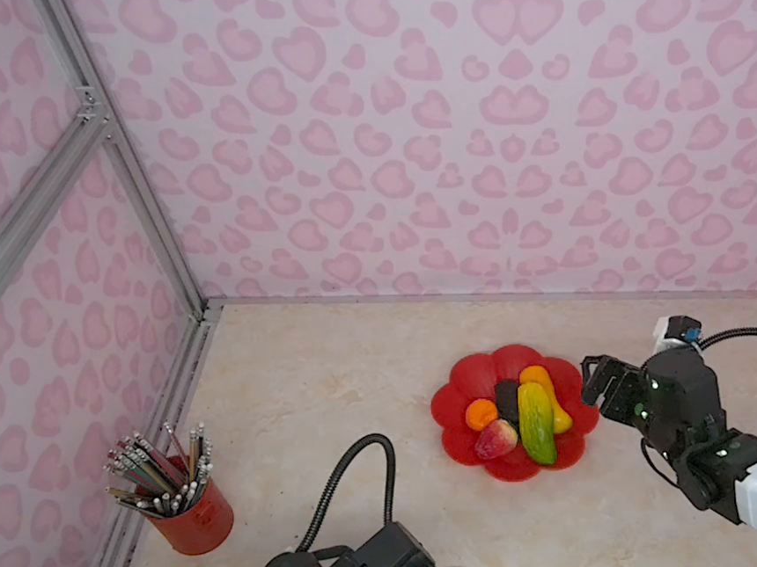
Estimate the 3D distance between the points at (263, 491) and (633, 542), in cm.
54.9
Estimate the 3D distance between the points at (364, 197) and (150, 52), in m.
0.361
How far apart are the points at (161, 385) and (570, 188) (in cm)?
79.1
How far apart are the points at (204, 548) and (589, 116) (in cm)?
84.1
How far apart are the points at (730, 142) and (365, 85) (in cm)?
56.6
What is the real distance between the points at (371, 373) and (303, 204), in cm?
30.8
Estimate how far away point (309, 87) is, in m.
0.960
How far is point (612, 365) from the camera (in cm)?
78.5
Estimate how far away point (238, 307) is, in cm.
123.8
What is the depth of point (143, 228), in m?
1.092
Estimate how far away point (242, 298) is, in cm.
126.7
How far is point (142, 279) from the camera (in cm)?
110.3
